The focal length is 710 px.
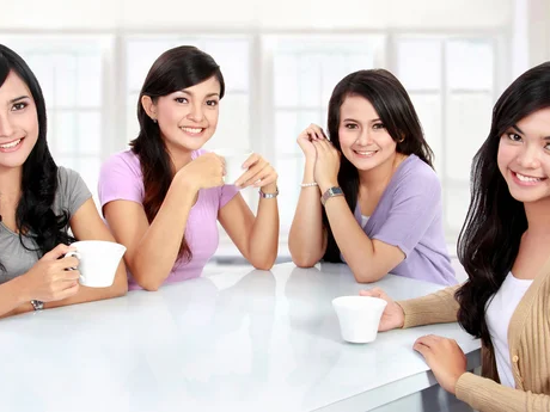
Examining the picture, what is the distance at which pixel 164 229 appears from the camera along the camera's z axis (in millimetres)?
1673

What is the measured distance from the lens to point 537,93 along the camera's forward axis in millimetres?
1080

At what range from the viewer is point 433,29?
14.8 feet

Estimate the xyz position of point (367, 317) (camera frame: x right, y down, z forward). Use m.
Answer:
(0.15, 0.19, 1.18)

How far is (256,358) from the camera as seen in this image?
44.5 inches

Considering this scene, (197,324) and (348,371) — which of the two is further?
(197,324)

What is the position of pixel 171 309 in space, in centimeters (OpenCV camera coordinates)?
(-21, 22, 146)

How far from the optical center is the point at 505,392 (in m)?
1.06

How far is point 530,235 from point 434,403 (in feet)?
1.07

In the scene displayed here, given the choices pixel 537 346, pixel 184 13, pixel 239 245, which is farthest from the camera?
pixel 184 13

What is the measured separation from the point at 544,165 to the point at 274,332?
0.55 metres

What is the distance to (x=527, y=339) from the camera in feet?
3.55

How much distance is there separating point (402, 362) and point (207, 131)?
0.98 m

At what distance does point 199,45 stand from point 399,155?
2817mm

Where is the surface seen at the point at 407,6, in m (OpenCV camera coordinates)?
(0.84, -1.27, 4.50)

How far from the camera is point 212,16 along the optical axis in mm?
4473

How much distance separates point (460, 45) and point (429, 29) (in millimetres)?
239

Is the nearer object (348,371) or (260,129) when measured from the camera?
(348,371)

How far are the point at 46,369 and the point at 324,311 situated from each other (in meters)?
0.59

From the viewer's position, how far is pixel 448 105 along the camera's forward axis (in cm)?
458

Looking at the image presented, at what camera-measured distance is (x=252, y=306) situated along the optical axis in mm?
1493

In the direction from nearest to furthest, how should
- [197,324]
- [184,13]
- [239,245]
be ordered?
[197,324]
[239,245]
[184,13]

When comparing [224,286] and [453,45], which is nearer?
[224,286]
